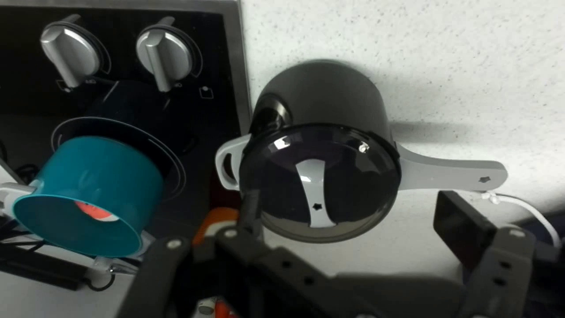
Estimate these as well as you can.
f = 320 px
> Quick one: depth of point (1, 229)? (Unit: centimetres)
47.0
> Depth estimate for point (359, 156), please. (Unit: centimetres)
19.3
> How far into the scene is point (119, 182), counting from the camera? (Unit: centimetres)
29.7
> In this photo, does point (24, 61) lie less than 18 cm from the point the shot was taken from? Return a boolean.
false
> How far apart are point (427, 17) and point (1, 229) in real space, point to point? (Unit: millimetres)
598
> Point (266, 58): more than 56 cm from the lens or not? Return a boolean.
false
